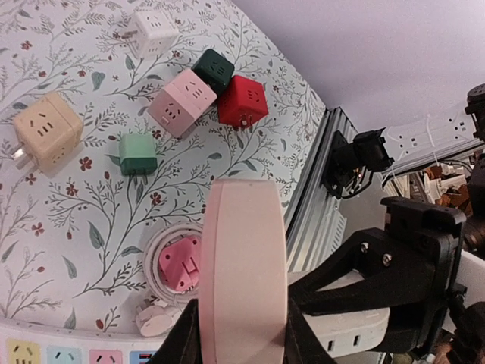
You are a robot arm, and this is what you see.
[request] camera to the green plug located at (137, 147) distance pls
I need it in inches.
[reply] around 11.1 inches
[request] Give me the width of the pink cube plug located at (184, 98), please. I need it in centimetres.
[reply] around 7.8 centimetres
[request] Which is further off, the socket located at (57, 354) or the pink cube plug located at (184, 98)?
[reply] the pink cube plug
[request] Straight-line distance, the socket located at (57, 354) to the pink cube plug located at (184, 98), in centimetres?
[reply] around 31.4 centimetres
